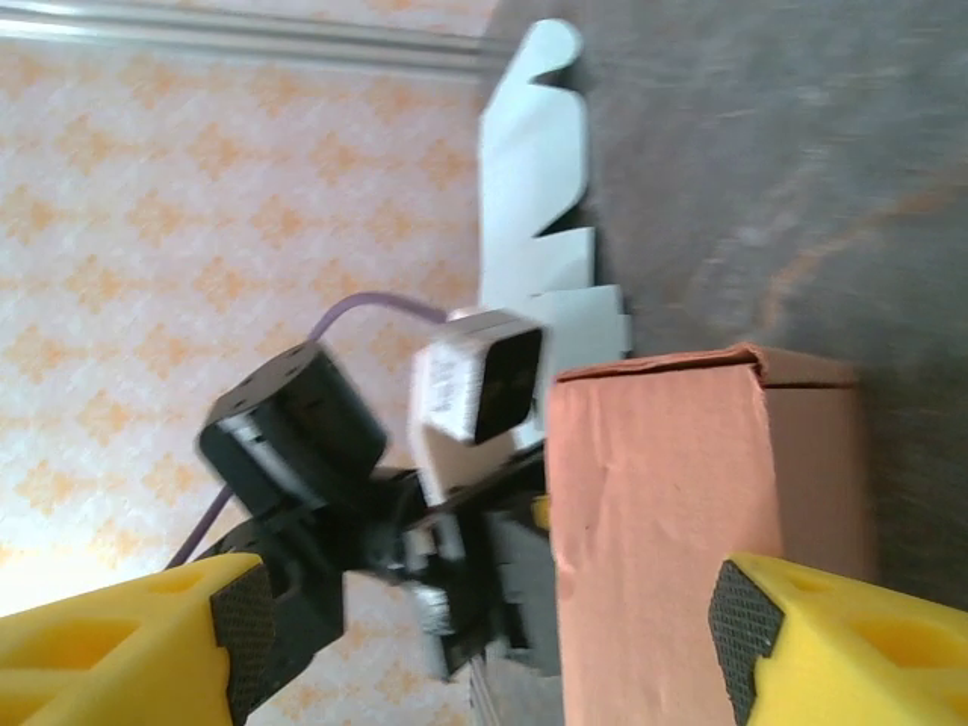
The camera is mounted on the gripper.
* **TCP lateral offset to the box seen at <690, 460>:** Right by 36 millimeters
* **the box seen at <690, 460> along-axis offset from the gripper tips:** 19 millimeters
